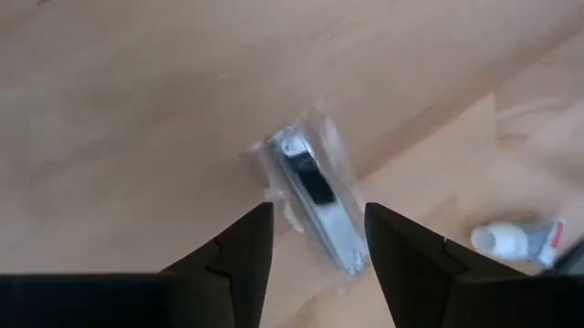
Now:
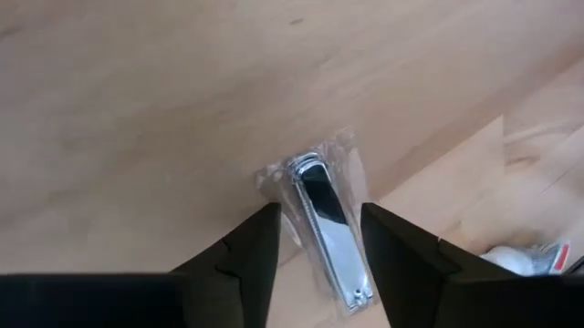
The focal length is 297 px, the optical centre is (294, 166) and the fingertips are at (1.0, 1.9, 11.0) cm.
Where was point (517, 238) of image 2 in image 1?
[514, 214]
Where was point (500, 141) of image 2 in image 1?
[493, 117]
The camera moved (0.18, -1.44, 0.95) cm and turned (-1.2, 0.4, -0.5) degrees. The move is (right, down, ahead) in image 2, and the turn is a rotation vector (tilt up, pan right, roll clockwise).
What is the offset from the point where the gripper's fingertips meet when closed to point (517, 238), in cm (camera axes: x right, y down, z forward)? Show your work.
Same point in image 1: (514, 214)
Lens distortion: small
With the camera's turn undone = (514, 214) rotated by (1.2, -0.4, 0.5) degrees = (510, 209)
Parallax in y = 209 - 238 = -29 px
Pixels from centre = 209 - 166 = 43 px
Depth = (focal length * move down - pixels from centre * move ahead) / parallax = (297 * (-1.44) - 43 * 0.95) / (-29) = (-427.68 - 40.85) / (-29) = -468.53 / (-29) = 16.2 cm
Right of the camera ≈ 12.4 cm
Down from the camera ≈ 4.0 cm
From the fingertips = (right, down, depth) - fingertips = (12.4, 4.0, 16.2) - (1.0, 1.9, 11.0) = (11.4, 2.1, 5.2) cm
Would the fingertips close on that exact spot? no
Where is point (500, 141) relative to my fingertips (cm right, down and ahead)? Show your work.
Same point in image 1: (493, 117)
Lens distortion: small
With the camera's turn undone = (493, 117) rotated by (1.2, -0.4, 0.5) degrees = (491, 113)
Parallax in y = 113 - 141 = -28 px
Pixels from centre = 113 - 166 = -53 px
Depth = (focal length * move down - pixels from centre * move ahead) / parallax = (297 * (-1.44) - (-53) * 0.95) / (-28) = (-427.68 - (-50.35)) / (-28) = -377.33 / (-28) = 13.5 cm
Right of the camera ≈ 9.5 cm
Down from the camera ≈ -1.2 cm
From the fingertips = (right, down, depth) - fingertips = (9.5, -1.2, 13.5) - (1.0, 1.9, 11.0) = (8.5, -3.1, 2.5) cm
Would the fingertips close on that exact spot? no
